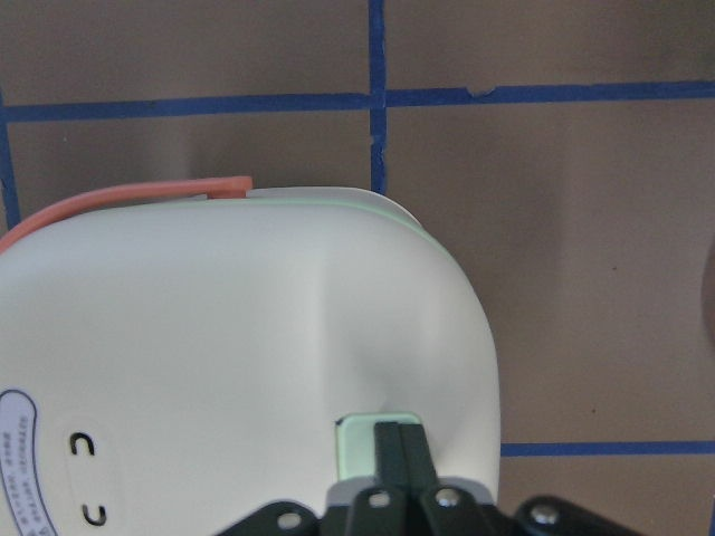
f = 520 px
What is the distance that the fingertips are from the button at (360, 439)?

about 13 millimeters

